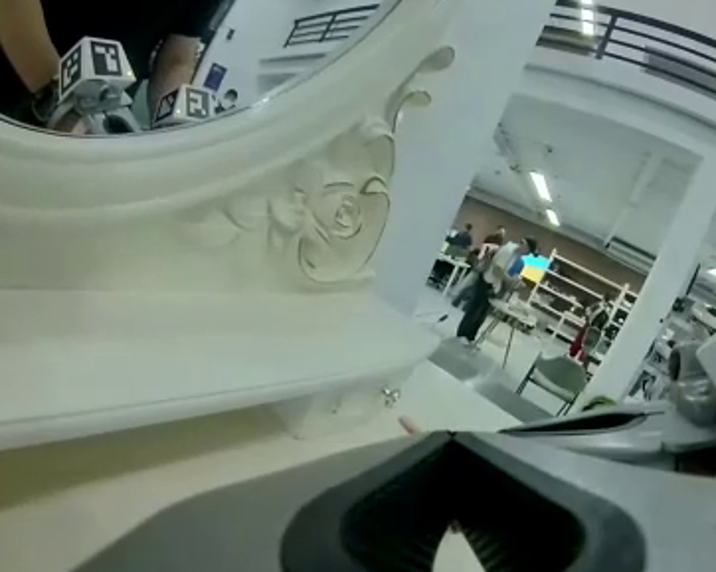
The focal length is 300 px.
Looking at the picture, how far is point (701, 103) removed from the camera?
100.3 cm

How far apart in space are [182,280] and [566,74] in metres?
2.805

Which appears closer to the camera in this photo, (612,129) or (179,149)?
(179,149)

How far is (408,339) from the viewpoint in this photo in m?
0.326

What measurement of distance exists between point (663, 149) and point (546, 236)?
240.3cm

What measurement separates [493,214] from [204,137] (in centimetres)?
439.8

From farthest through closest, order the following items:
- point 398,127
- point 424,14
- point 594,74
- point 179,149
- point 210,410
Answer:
point 594,74 → point 398,127 → point 424,14 → point 179,149 → point 210,410

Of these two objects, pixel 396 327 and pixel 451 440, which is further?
pixel 396 327

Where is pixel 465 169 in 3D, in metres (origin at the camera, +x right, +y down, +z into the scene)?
(0.207, -0.238, 0.547)

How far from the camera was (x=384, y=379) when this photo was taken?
0.289 m

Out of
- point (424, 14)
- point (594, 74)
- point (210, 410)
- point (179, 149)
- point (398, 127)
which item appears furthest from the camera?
point (594, 74)

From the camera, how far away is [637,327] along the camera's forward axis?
145.6 cm

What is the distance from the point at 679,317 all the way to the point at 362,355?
8.019ft

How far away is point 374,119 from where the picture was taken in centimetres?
27.5

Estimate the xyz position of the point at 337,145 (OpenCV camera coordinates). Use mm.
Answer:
(-23, -129, 268)

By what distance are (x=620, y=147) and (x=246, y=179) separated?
3128 millimetres

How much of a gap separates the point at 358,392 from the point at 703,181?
2.569 metres

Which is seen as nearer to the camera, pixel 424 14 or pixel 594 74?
pixel 424 14

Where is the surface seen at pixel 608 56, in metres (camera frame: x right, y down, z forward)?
(1.974, -2.034, 1.570)

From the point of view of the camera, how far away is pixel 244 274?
27.9 cm

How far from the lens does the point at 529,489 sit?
0.186ft

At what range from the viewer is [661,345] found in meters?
1.386

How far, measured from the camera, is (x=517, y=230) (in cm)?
380.8
